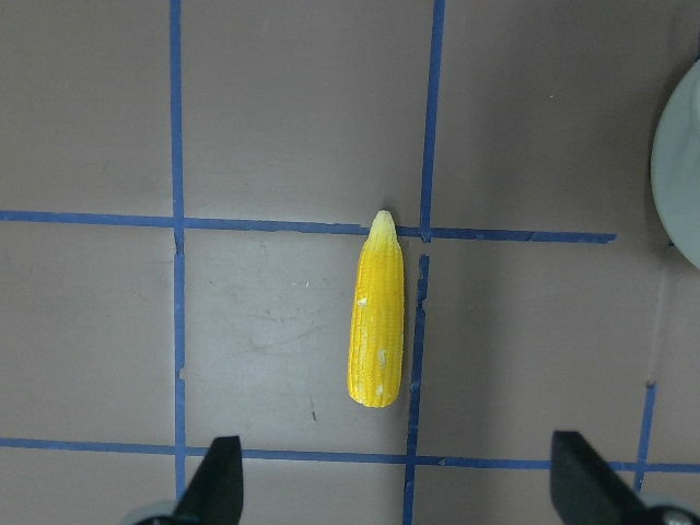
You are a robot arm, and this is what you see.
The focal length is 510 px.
1. How far am I from the corn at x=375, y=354, measured at the fingertips in cm? Digits only.
29.6
